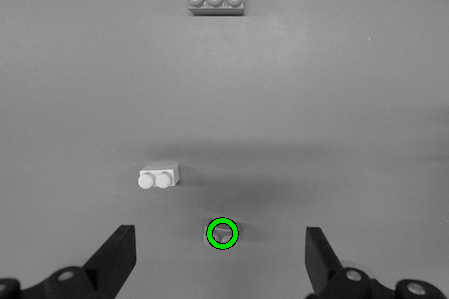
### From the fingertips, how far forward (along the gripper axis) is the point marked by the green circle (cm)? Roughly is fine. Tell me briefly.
Roughly 35 cm ahead of the tips.

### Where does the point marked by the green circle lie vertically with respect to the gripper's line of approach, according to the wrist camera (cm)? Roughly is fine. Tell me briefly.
Target offset 17 cm down.

